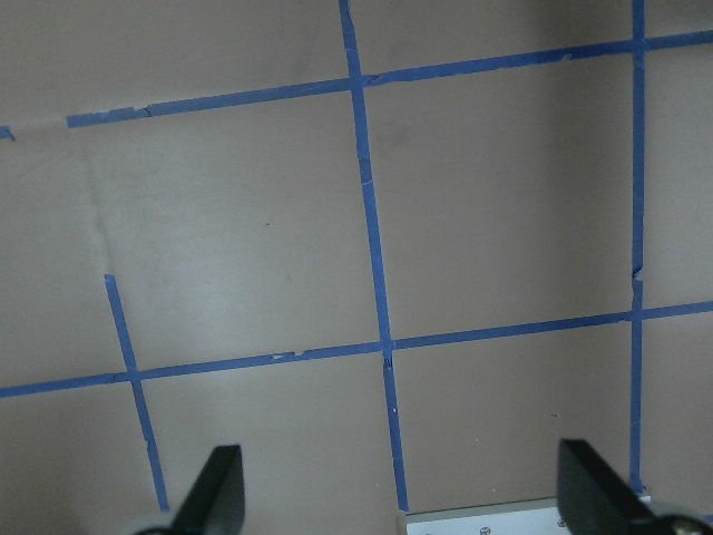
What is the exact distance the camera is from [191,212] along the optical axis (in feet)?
1.517

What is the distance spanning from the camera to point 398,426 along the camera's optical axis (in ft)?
1.697

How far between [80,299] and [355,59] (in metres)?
0.331

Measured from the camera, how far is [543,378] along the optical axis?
50.5cm

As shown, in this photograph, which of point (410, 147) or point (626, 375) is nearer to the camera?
point (410, 147)

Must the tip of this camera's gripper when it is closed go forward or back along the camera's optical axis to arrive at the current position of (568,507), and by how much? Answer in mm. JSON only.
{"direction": "back", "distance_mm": 22}

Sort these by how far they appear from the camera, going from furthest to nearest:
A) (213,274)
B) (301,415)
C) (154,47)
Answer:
(301,415)
(213,274)
(154,47)

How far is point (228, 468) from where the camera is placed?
0.431 feet

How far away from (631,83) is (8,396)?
2.114ft

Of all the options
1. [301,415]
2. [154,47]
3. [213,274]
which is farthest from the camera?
[301,415]

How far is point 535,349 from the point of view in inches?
19.57

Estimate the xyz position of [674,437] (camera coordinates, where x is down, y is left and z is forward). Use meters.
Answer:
(0.172, -0.320, 0.522)

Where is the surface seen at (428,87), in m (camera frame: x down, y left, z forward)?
(-0.152, -0.059, 0.437)

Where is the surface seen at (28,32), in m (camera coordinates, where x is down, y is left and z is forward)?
(-0.194, 0.273, 0.424)

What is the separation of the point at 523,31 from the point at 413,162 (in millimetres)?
137

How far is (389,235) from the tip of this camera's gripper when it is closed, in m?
0.321

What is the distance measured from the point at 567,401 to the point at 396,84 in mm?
344

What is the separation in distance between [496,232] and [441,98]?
127 mm

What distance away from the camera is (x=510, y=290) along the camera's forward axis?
48.2 cm

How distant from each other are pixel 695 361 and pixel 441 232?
0.928ft

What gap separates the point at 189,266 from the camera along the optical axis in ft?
1.558

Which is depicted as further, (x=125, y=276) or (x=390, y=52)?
(x=125, y=276)

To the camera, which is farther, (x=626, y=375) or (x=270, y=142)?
(x=626, y=375)

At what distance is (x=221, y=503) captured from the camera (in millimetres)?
123

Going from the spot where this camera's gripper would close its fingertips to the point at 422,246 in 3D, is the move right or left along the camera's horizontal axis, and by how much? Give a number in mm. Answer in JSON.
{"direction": "right", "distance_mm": 46}

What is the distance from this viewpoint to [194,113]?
441 millimetres

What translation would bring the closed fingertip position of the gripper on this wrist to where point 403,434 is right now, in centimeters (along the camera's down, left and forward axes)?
(10.9, -3.3, 35.9)
